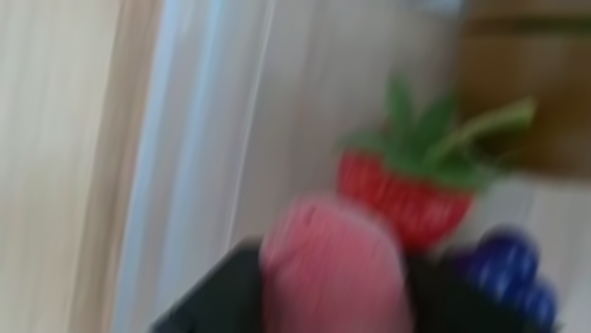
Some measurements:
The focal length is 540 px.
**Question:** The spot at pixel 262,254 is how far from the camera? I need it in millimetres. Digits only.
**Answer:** 96

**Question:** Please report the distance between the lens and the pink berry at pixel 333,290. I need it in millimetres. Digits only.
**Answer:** 87

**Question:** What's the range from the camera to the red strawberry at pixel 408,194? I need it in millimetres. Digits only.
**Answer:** 113

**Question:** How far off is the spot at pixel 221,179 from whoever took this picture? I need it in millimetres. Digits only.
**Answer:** 135

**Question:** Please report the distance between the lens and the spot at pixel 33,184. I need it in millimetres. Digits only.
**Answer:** 127

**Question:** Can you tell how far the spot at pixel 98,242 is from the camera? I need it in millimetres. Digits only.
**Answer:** 131

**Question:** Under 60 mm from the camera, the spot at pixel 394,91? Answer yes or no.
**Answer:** no

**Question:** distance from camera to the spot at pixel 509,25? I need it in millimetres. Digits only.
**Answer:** 115

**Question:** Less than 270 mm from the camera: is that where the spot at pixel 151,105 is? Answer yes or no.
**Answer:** yes

